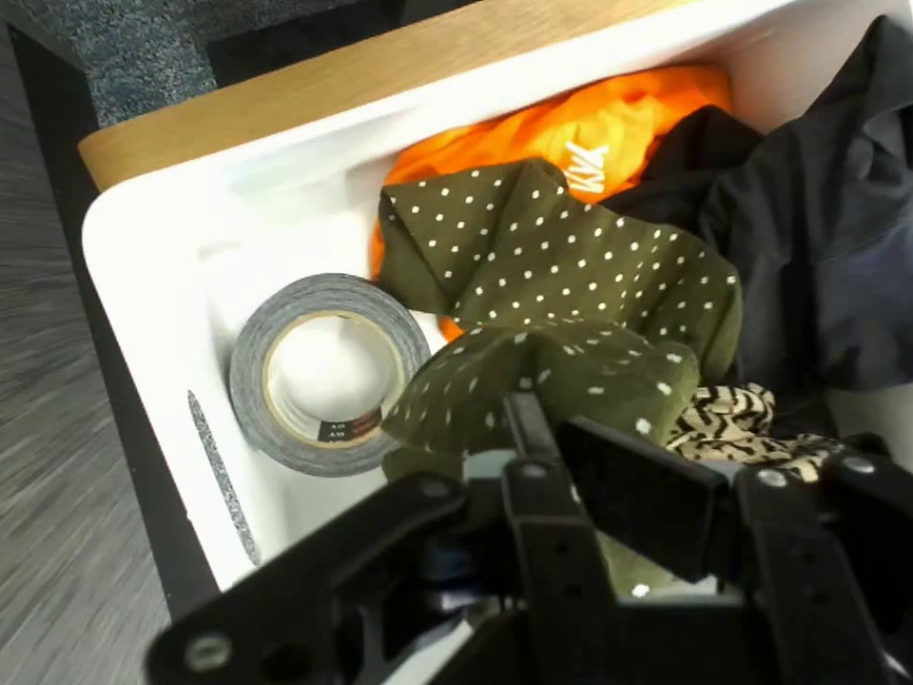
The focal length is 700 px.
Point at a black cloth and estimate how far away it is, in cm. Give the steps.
Position in the image: (800, 198)
Opposite edges: (770, 134), (898, 384)
Apparent span = √((898 - 770)² + (384 - 134)²) = 281 px
Physical span ≈ 14.8 cm
Depth = focal length · physical span / apparent span = 700 · 14.8 / 281 = 36.9 cm
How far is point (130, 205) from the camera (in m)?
0.288
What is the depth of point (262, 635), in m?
0.087
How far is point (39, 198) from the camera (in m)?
0.770
